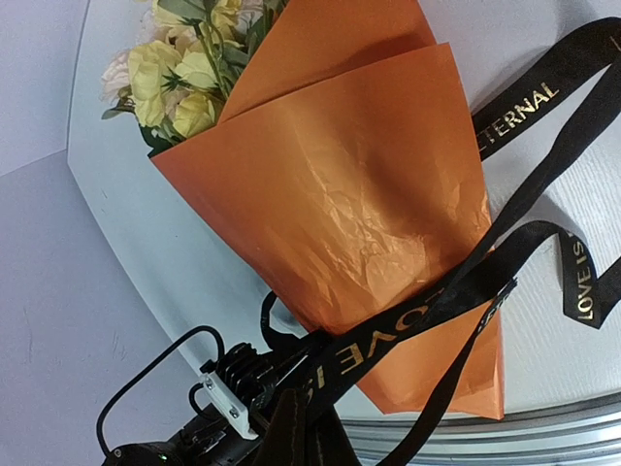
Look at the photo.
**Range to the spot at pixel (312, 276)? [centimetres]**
Approximately 23 centimetres.

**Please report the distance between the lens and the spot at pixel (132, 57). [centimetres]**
The spot at pixel (132, 57) sits about 19 centimetres away.

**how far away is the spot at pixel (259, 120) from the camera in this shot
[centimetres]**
18 centimetres, roughly.

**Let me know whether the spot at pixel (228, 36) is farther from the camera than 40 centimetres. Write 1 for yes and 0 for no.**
0

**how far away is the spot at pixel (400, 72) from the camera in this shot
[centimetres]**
Looks like 15 centimetres.

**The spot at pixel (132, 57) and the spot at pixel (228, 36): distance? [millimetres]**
Looks like 72 millimetres.

